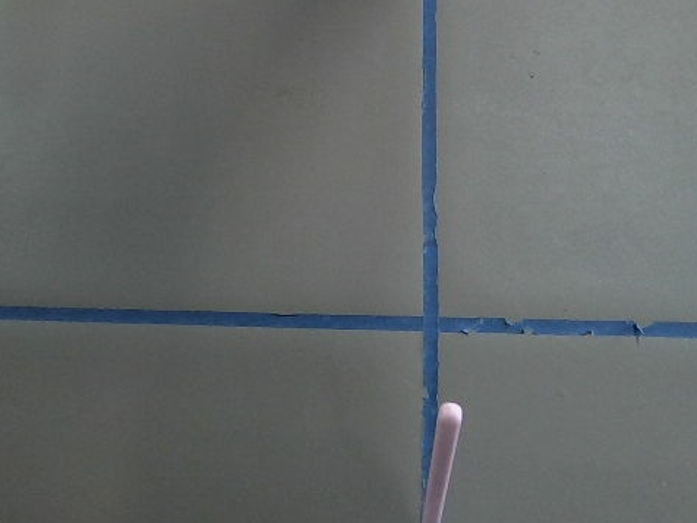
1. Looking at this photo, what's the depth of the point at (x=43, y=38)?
21.6 inches.
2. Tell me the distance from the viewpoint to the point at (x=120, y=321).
18.0 inches.
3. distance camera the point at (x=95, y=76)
20.8 inches.
